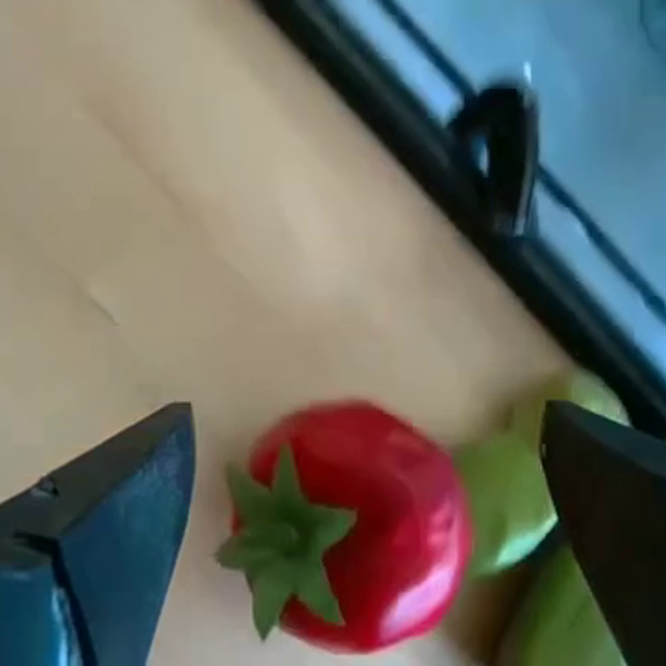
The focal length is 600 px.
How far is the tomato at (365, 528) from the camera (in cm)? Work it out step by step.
True size ≈ 6.5 cm
Endpoints: (236, 510), (471, 543)
Apparent size = √((471 - 236)² + (543 - 510)²) = 237 px
Depth = focal length · true size / apparent size = 600 · 6.5 / 237 = 16.5 cm
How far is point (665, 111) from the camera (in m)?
2.13
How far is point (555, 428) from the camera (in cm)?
10.1
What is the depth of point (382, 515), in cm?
15.1
